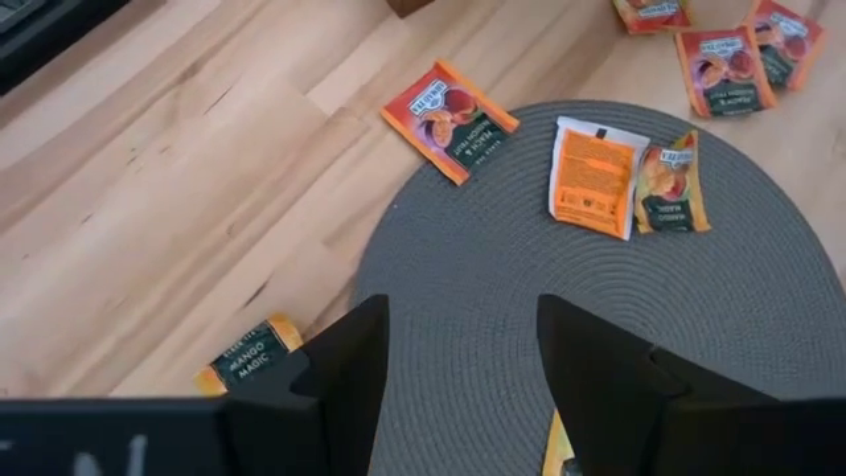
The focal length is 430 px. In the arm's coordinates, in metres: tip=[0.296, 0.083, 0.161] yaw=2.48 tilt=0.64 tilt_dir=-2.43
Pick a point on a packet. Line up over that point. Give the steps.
Packet: at (251, 356)
Where the gripper would land: (404, 343)
Error right in the picture ≈ -0.091 m
Error up in the picture ≈ -0.009 m
Picture right, in the arm's axes = (cos(yaw), sin(yaw)) = (cos(2.48), sin(2.48)) = (-0.789, 0.614)
Picture up, in the arm's axes = (-sin(yaw), cos(yaw)) = (-0.614, -0.789)
Move = error right · picture right + error up · picture up = -0.091 · (-0.789, 0.614) + (-0.009) · (-0.614, -0.789) = (0.077, -0.049) m
New position = tip + move = (0.296, 0.083) + (0.077, -0.049) = (0.373, 0.034) m
Distance to move = √(0.077² + (-0.049)²) = 0.091 m
Already lined up (within 0.02 m)? 0.091 ≥ 0.02, so no
